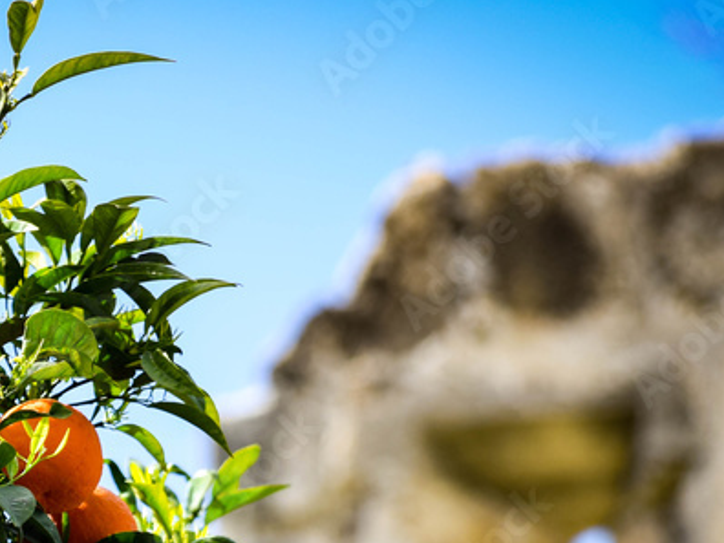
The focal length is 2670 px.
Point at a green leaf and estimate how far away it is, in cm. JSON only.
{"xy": [86, 66], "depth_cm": 160.1}
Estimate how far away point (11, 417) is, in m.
1.531
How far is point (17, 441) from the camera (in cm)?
154.7
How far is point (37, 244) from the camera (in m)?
1.639
